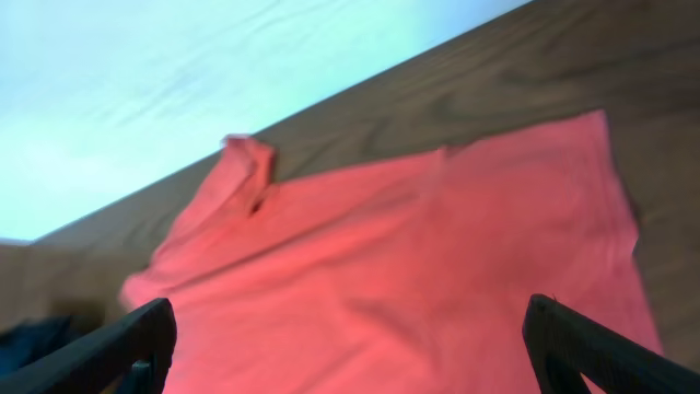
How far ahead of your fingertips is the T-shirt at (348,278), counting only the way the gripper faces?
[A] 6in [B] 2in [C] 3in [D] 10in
D

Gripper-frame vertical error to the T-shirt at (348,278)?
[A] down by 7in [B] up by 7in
A

